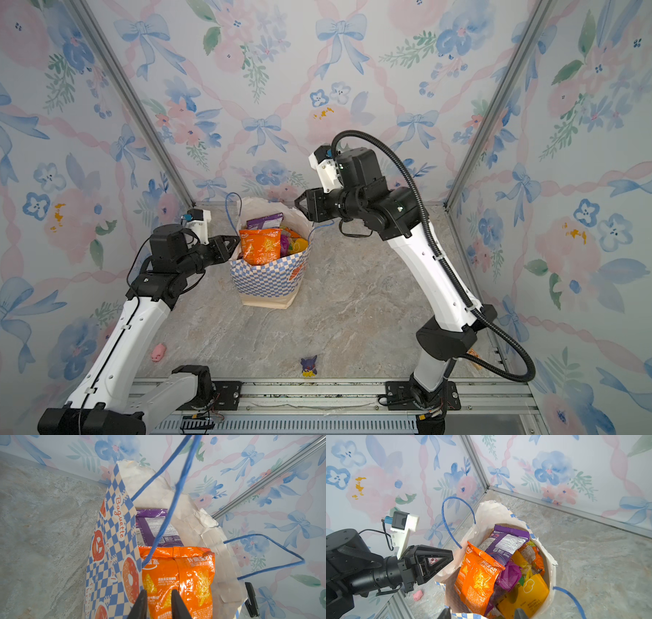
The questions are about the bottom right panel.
How far is the purple packet at 506,540 in front of your fingers, counting only the direction they point (m)?
Roughly 0.273 m.
what's the forward distance to the orange packet at 477,583 from the fingertips along the tool axis
I need it in m.
Roughly 0.173 m.
Please tell me the depth of the yellow packet at 527,596 as seen from the camera. I need it in m.
Roughly 0.350 m.
How much do the fingers need to go left or right to get in line with the purple packet at 506,540 (m)?
Right 0.069 m.
